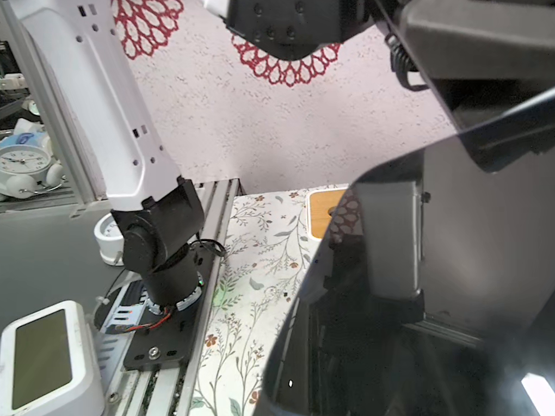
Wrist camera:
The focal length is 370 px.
how far away is the spot at pixel (317, 204) from the camera in this shot
Measure in centimetres.
approximately 52.9 centimetres
how far apart the spot at pixel (364, 68) and the spot at pixel (149, 12)
Measure in centimetres.
approximately 38.4 centimetres
i need the depth for the spot at pixel (364, 68)
Measure in centimetres.
approximately 66.1 centimetres
Less than 20 centimetres from the camera: is that where the spot at pixel (22, 21) is?
no
So how far away from us is the spot at pixel (104, 45) in this picture? Measure in centimetres.
approximately 33.3 centimetres
